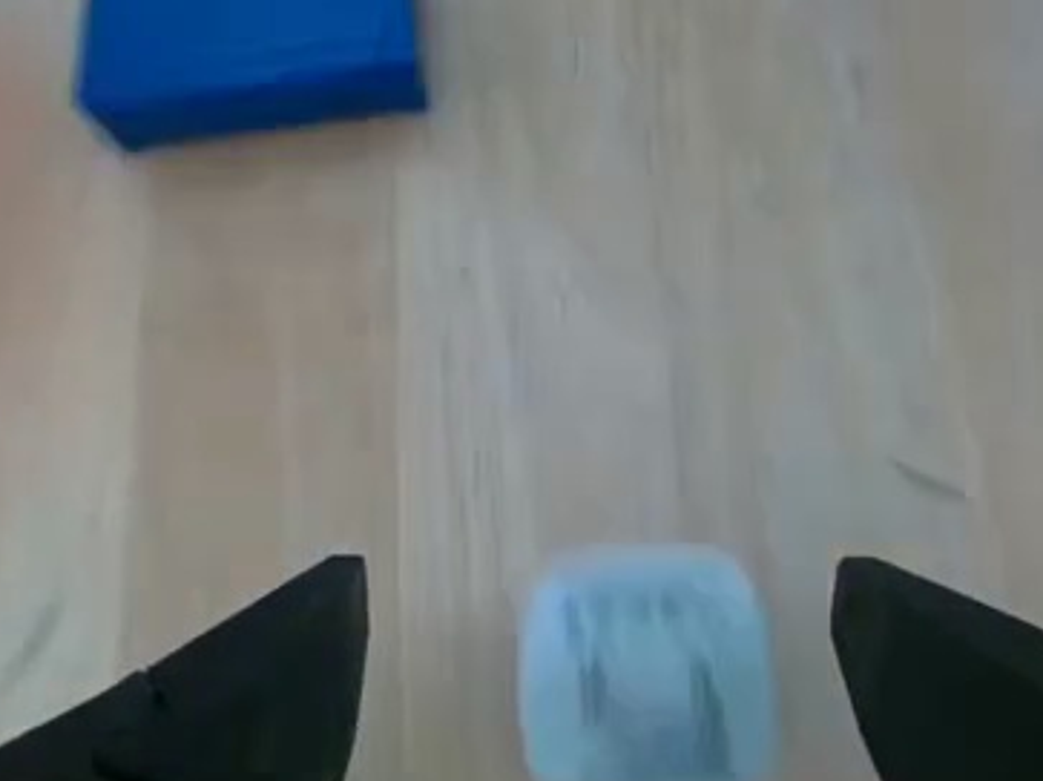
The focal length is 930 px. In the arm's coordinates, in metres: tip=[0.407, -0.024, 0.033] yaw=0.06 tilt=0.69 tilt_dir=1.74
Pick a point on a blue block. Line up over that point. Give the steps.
Blue block: pixel (248, 18)
Going straight down, the gripper lands at: (599, 590)
Error right in the picture ≈ -0.058 m
Error up in the picture ≈ 0.104 m
Picture right, in the arm's axes = (cos(yaw), sin(yaw)) = (cos(0.06), sin(0.06)) = (0.998, 0.060)
Picture up, in the arm's axes = (-sin(yaw), cos(yaw)) = (-0.060, 0.998)
Move = error right × picture right + error up × picture up = -0.058 × (0.998, 0.060) + 0.104 × (-0.060, 0.998) = (-0.064, 0.100) m
Goal = tip + move = (0.407, -0.024) + (-0.064, 0.100) = (0.343, 0.076) m
Length of the move = √((-0.064)² + 0.100²) = 0.119 m
Already lined up (within 0.02 m)? 0.119 ≥ 0.02, so no
